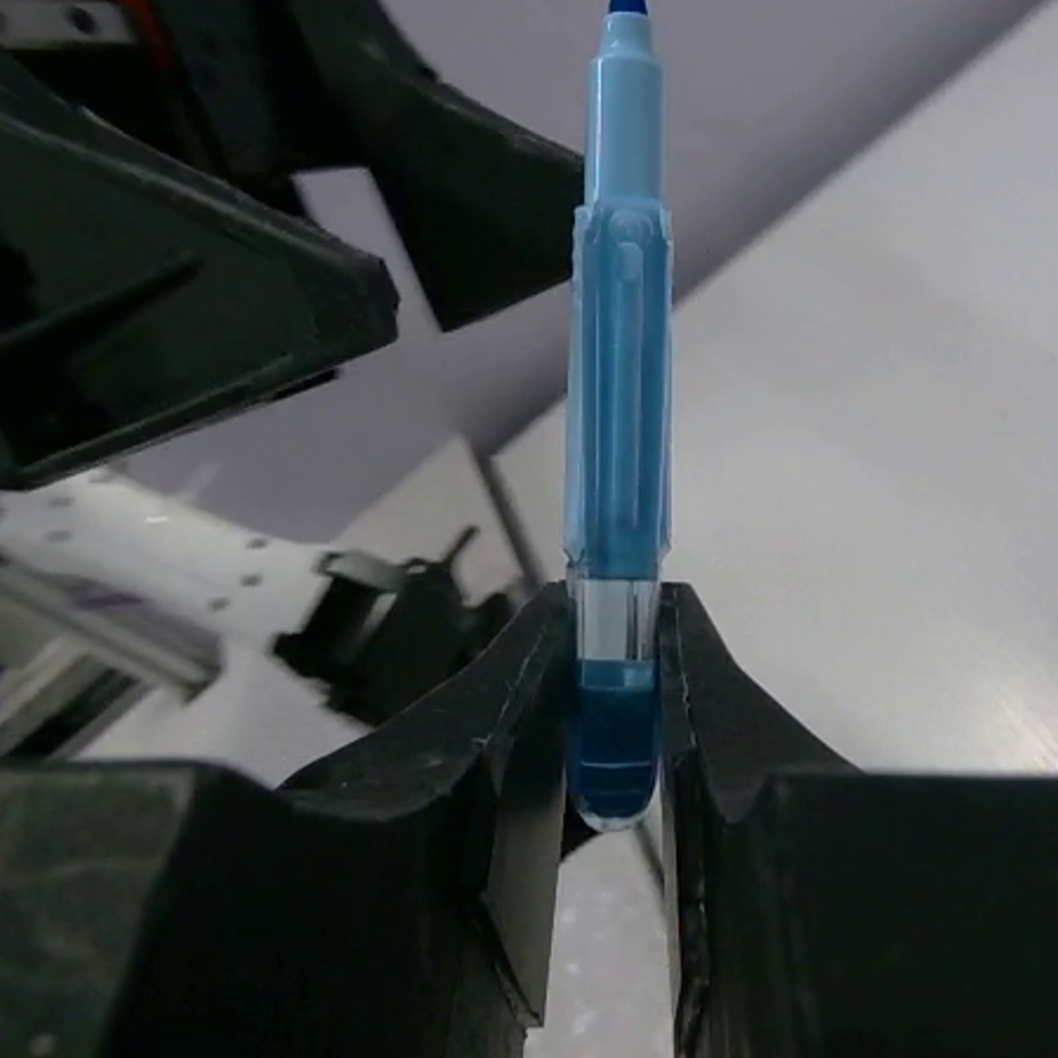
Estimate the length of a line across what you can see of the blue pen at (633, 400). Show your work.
Real size ≈ 1.2 cm
Edge pixels: (569, 399), (668, 401)
Apparent size = sqrt((668 - 569)^2 + (401 - 399)^2) = 99 px
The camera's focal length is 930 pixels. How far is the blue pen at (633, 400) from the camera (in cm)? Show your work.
Depth = focal length * real size / apparent size = 930 * 1.2 / 99 = 11.3 cm
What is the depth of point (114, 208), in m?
0.15
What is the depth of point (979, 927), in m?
0.03
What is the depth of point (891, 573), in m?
0.47
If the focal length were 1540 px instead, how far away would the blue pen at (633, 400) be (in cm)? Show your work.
Depth = focal length * real size / apparent size = 1540 * 1.2 / 99 = 18.7 cm
